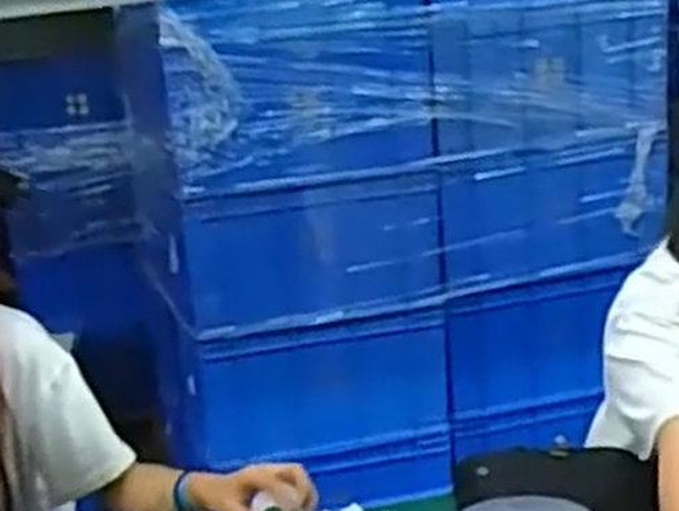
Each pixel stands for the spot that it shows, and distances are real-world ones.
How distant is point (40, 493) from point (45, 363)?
18.2 centimetres

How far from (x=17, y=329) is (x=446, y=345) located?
110.6 cm

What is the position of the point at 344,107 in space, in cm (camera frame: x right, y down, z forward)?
(0.8, -29.0, 217.1)

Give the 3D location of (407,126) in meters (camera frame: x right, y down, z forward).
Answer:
(0.135, -0.257, 2.216)

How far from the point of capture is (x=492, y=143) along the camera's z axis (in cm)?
225.3

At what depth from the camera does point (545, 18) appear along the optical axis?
2.251 metres

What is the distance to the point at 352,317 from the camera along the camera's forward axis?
7.389ft

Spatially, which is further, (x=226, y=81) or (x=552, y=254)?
(x=552, y=254)

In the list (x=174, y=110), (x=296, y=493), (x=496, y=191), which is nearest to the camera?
(x=296, y=493)

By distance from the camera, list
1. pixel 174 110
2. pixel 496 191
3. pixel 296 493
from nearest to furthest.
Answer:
pixel 296 493, pixel 174 110, pixel 496 191

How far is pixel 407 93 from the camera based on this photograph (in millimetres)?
2185

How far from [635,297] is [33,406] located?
75.4 centimetres

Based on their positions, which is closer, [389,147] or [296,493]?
[296,493]

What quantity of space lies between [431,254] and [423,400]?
1.004 ft

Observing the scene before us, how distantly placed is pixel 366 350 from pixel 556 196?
1.692 feet

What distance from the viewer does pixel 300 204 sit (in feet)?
7.572

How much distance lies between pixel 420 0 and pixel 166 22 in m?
0.496

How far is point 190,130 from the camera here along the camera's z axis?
207.8 centimetres

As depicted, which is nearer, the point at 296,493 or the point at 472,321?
the point at 296,493

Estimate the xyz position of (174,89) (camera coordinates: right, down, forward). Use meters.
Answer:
(-0.314, -0.314, 2.083)

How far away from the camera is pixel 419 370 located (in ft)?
7.384

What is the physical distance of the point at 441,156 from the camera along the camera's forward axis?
2239mm

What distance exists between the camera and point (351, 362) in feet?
7.254
